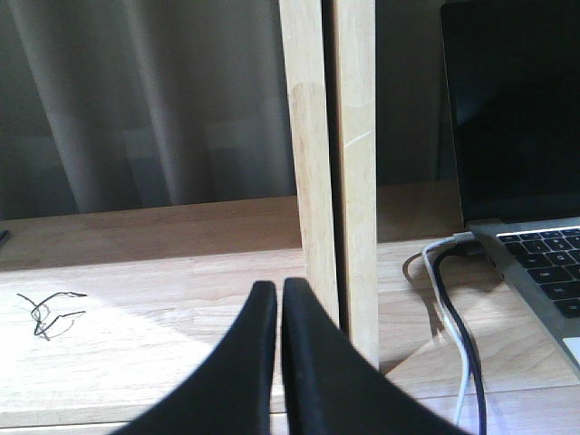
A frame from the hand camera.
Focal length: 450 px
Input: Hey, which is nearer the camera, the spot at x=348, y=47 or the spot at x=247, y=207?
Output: the spot at x=348, y=47
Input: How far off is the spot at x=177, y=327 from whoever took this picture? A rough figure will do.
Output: approx. 0.36 m
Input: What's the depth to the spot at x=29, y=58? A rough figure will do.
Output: approx. 0.56 m
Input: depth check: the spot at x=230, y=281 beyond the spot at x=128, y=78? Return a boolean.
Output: false
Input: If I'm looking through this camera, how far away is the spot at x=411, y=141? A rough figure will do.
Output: approx. 0.61 m
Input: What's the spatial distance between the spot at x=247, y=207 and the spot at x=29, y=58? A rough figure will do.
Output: approx. 0.33 m
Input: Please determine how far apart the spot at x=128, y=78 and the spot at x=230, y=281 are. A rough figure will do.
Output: approx. 0.34 m
